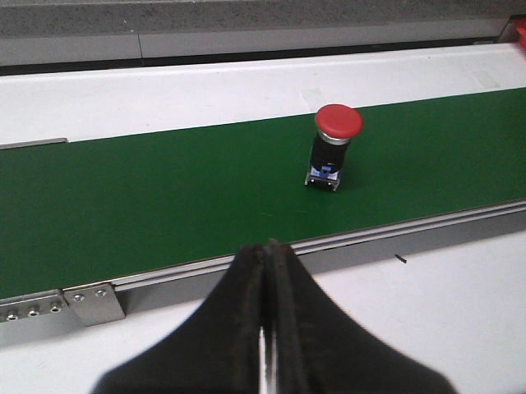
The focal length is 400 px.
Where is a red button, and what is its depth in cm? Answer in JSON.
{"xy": [339, 121], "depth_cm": 30.9}
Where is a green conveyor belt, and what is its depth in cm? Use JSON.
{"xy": [99, 209], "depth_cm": 33.7}
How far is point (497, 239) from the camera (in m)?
0.44
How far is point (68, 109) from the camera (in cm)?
49.9
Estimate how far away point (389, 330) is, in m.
0.36
